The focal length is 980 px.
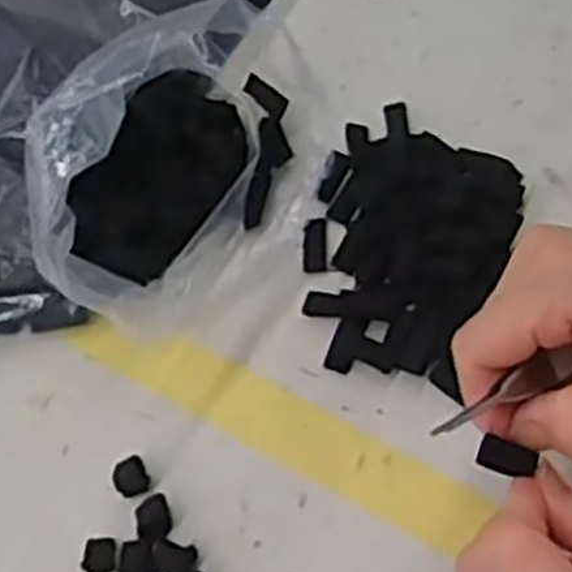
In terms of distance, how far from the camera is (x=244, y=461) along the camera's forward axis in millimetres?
380

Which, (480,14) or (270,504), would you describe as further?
(480,14)

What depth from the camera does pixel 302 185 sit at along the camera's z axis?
39.9 centimetres

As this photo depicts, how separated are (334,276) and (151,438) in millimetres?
93

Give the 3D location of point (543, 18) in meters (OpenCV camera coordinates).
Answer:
(0.119, -0.123, 0.434)

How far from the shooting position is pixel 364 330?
0.386 meters

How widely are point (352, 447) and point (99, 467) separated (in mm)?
95

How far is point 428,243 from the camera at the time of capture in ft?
1.252

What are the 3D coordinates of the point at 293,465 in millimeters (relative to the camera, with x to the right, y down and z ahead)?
(4, 66, 377)

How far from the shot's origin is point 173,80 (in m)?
0.425

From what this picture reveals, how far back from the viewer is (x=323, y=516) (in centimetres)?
36.9

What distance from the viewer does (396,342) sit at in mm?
382

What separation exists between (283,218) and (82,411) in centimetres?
10.7

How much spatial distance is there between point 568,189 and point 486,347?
13.7 centimetres

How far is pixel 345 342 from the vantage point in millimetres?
386

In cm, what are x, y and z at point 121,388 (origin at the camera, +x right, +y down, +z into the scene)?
(-6.3, 3.9, 39.6)

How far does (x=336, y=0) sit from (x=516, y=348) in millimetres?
226

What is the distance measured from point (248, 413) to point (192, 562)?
0.056 m

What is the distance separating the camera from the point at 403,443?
372 mm
